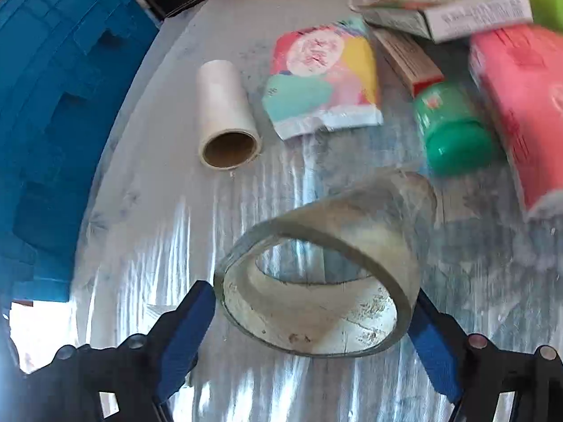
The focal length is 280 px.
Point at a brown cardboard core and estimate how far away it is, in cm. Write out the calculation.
Location: (227, 150)
Endpoints: (203, 154), (256, 145)
Apparent span = √((256 - 203)² + (154 - 145)²) = 54 px
True span ≈ 4.5 cm
Distance = focal length · true span / apparent span = 280 · 4.5 / 54 = 23.3 cm
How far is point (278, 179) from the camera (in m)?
0.211
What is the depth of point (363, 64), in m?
0.174
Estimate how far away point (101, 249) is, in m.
0.261
